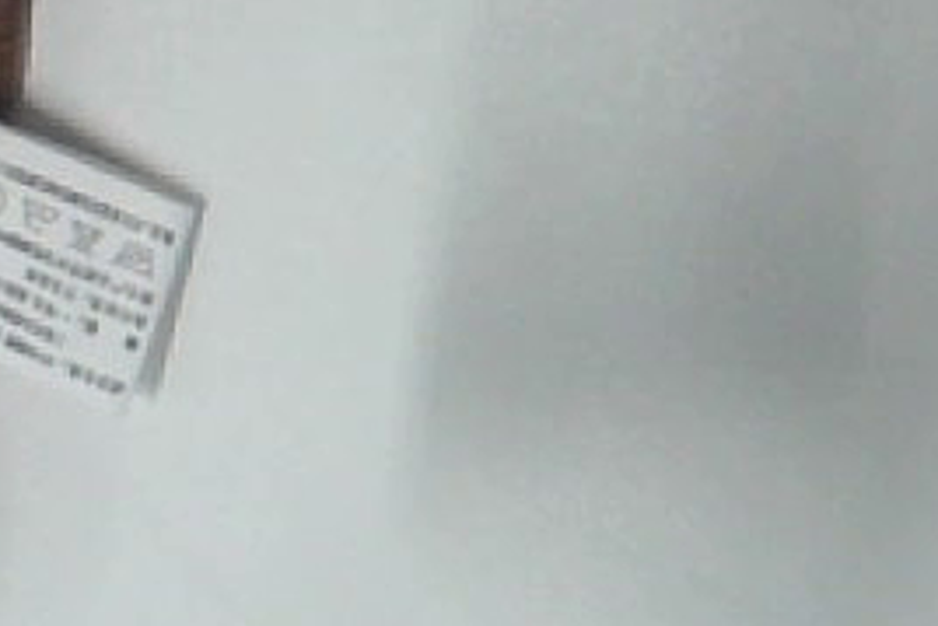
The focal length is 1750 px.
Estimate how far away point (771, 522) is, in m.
0.16
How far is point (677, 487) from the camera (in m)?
0.17
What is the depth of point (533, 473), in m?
0.17
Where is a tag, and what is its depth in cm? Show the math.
Position in the image: (50, 257)
Endpoints: (0, 363), (84, 159)
Size in the image = √((84 - 0)² + (363 - 159)²) = 221 px
Real size ≈ 2.5 cm
Depth = focal length × real size / size in the image = 1750 × 2.5 / 221 = 19.8 cm
